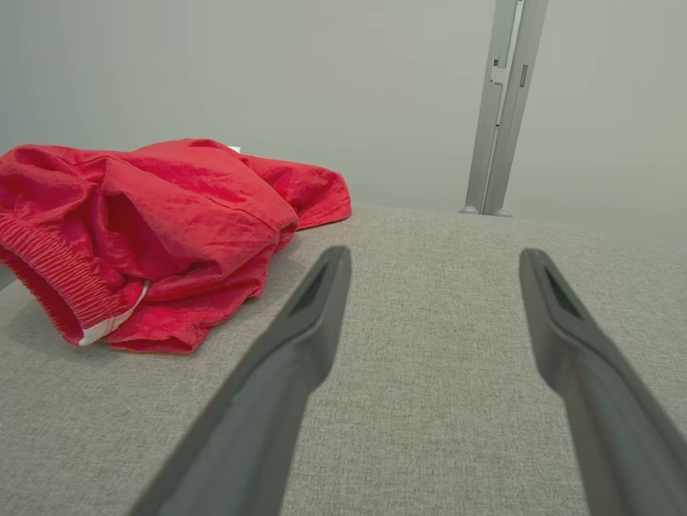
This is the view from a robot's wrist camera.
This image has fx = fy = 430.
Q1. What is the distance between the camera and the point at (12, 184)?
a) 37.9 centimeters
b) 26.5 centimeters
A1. b

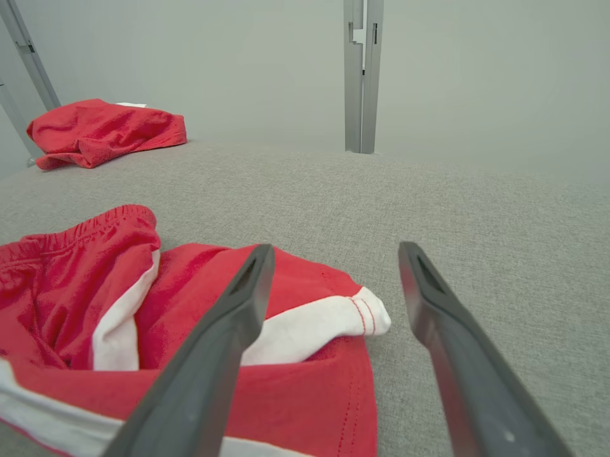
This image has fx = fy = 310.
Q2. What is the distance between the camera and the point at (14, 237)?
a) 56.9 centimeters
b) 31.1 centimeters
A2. b

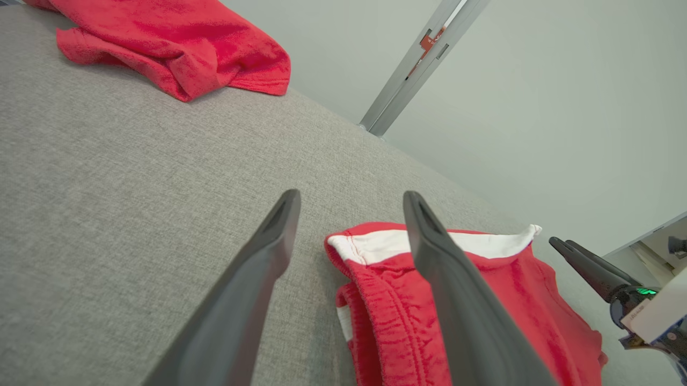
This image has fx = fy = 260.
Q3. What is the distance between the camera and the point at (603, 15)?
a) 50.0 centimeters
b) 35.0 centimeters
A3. a

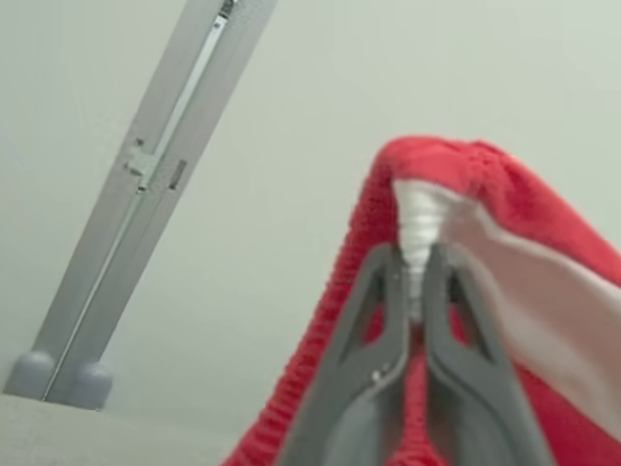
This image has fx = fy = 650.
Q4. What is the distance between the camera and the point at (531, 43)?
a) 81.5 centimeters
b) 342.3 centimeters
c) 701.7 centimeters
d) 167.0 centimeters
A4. a

